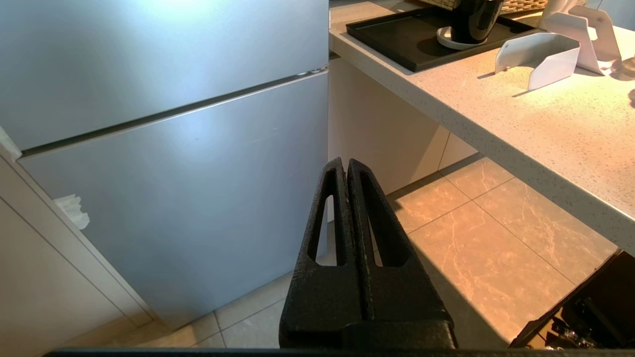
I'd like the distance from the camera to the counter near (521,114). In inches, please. Roughly 20.0 in.
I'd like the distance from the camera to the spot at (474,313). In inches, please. Roughly 44.5 in.
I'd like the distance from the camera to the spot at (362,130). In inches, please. Roughly 41.8 in.
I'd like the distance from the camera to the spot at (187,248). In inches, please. Roughly 34.2 in.
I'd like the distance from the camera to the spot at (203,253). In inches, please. Roughly 36.0 in.
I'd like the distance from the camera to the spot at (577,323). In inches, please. Roughly 40.7 in.
